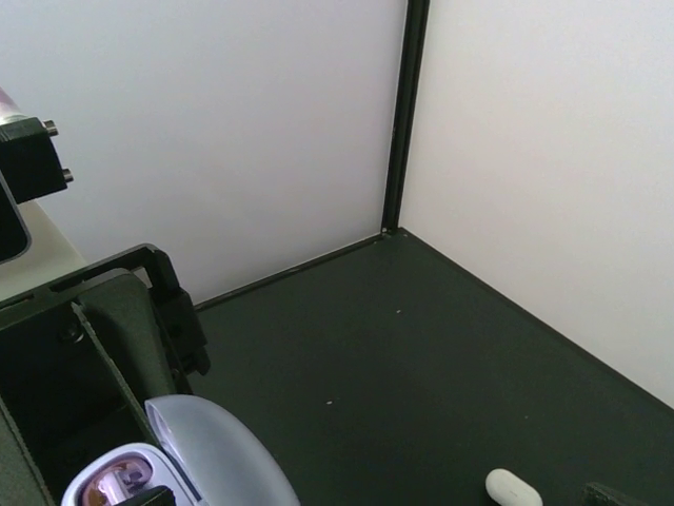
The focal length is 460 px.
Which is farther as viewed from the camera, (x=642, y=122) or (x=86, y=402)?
(x=642, y=122)

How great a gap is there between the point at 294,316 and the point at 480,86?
50.6 cm

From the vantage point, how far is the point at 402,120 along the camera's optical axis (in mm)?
924

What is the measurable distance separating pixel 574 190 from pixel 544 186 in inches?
1.95

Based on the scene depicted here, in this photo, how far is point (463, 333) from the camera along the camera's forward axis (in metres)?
0.761

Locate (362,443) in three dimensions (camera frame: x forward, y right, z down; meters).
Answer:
(0.589, 0.034, 0.247)

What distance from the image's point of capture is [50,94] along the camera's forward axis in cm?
56.8

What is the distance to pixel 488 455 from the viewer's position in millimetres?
578

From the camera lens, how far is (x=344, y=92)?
832 mm

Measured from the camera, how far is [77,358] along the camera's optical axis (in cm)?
15.6

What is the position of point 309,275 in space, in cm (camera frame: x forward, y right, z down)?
(87.7, -5.2, 4.3)

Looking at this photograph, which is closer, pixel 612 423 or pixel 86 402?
pixel 86 402

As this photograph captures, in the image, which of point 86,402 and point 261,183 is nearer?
point 86,402

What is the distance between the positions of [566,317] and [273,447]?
530 mm

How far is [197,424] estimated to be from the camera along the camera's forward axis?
0.386ft

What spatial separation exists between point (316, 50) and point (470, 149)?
1.054 ft

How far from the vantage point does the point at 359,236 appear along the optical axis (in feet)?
3.439

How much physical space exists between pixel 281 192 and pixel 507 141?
0.409m

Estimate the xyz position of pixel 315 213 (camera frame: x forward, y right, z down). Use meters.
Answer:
(0.929, -0.042, -0.080)

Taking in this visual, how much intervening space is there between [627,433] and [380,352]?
366mm

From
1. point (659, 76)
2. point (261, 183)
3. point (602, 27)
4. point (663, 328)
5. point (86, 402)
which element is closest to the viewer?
point (86, 402)

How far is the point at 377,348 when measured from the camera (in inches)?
28.65

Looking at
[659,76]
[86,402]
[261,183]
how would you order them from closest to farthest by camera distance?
[86,402]
[659,76]
[261,183]
